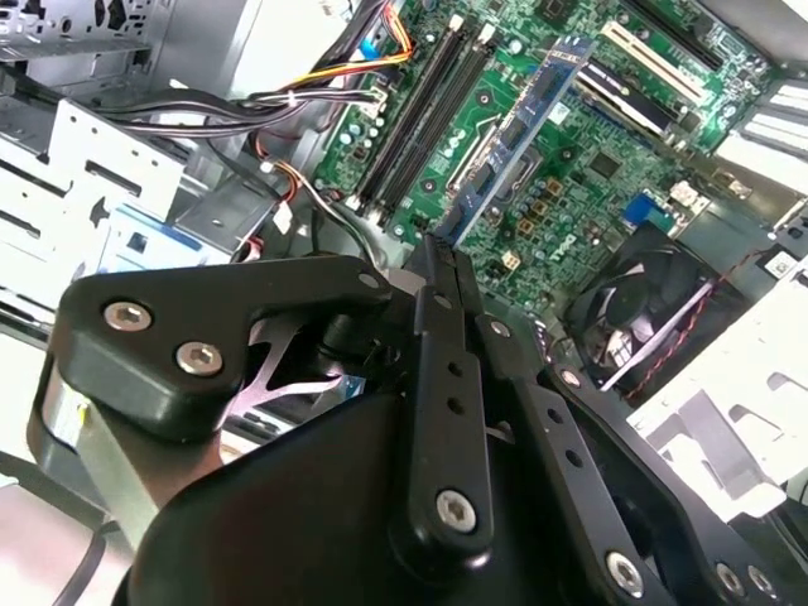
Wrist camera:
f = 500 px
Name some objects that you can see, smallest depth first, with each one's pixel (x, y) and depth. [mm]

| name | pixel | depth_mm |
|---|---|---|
| multicolored wire bundle | [392, 20] | 298 |
| black cooling fan | [655, 304] | 303 |
| green motherboard | [557, 226] | 402 |

